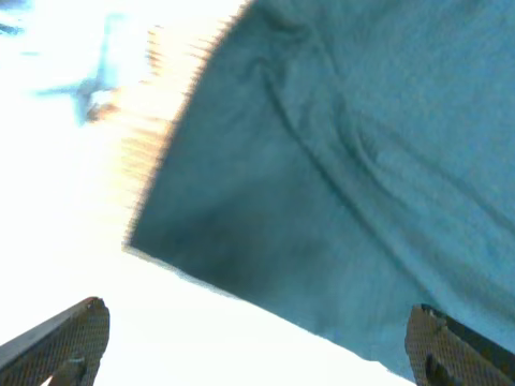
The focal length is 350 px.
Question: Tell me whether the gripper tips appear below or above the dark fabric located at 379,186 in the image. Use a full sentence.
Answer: The gripper tips appear below the dark fabric located at 379,186 in the image.

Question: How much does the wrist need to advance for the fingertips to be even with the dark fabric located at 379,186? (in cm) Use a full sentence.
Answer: Measured along the approach axis, the fingertips are short of the dark fabric located at 379,186 by 12.0 centimeters.

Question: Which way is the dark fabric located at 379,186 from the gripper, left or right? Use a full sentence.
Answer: In this image, the dark fabric located at 379,186 sits on the gripper's right.

